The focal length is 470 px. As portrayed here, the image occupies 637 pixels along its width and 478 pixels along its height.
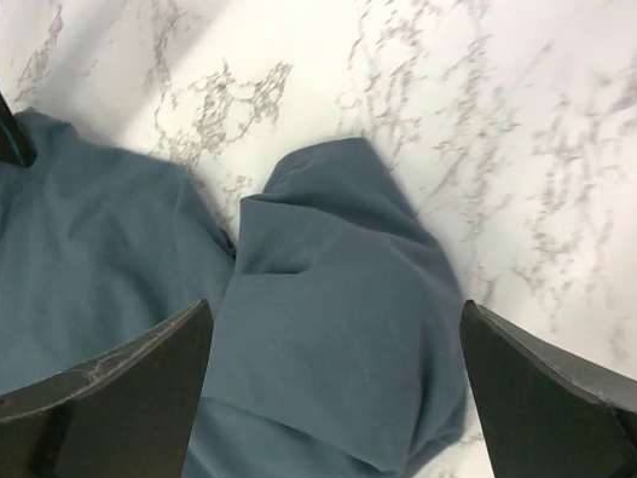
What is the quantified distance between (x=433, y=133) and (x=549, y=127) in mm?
86

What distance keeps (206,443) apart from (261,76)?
0.27m

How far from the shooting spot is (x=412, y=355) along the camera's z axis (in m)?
0.29

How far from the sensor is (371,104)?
1.194 feet

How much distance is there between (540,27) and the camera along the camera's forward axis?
353mm

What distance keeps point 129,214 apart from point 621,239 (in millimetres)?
358

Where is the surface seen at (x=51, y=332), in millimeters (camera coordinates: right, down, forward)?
(-199, 70, 358)

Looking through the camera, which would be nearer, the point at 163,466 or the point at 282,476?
the point at 163,466

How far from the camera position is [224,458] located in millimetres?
309

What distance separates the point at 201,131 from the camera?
38.0 cm

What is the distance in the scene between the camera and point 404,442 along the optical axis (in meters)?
0.28

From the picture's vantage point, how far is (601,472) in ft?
0.22

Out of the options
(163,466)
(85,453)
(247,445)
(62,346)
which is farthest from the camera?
(62,346)

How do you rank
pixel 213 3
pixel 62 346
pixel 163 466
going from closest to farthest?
pixel 163 466 < pixel 62 346 < pixel 213 3

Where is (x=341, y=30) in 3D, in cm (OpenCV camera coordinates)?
(1.8, -16.3, 37.4)

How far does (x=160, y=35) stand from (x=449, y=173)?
0.26m

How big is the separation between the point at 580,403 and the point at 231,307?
0.808ft

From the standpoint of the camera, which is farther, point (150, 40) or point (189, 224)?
point (150, 40)

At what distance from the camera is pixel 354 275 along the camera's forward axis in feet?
0.94

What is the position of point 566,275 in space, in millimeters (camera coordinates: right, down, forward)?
(179, 26, 331)

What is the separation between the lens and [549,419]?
8.6cm

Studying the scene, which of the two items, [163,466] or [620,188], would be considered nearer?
[163,466]

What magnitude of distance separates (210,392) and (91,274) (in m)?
0.14
